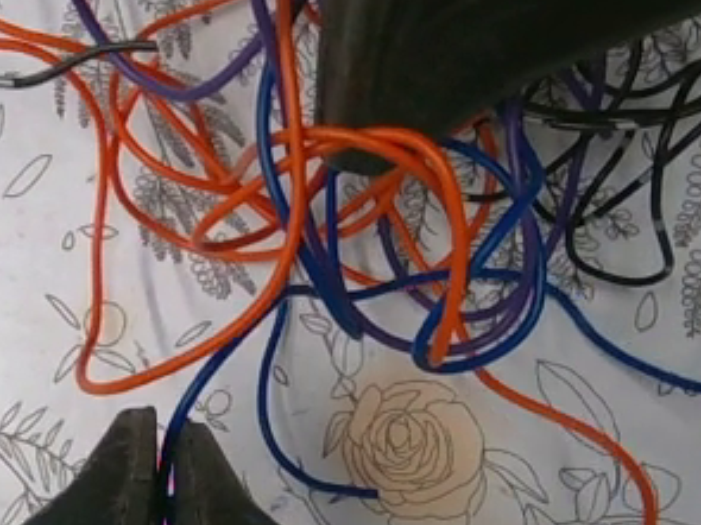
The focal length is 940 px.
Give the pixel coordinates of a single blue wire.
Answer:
(188, 402)

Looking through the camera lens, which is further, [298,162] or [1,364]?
[1,364]

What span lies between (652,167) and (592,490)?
0.06 meters

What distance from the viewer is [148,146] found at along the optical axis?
18.6 centimetres

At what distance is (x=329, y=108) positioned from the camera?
124 mm

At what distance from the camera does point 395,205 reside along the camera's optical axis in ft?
0.59

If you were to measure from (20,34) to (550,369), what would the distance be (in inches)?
4.88

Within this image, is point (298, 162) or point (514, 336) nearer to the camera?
point (298, 162)

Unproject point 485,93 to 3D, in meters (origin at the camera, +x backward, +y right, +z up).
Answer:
(-0.128, 0.017, 0.022)

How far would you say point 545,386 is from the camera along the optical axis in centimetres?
17.8

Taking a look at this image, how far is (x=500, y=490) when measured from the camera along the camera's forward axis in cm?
17.7

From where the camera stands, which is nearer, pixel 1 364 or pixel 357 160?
pixel 357 160

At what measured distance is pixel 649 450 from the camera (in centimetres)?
17.6

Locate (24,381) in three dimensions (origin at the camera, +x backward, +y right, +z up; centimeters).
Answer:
(-18.5, -6.7, -2.4)

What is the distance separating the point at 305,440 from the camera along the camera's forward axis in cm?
18.0

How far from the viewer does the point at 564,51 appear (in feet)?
0.41

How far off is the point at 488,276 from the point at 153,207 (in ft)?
0.22

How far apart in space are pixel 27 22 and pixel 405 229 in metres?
0.09
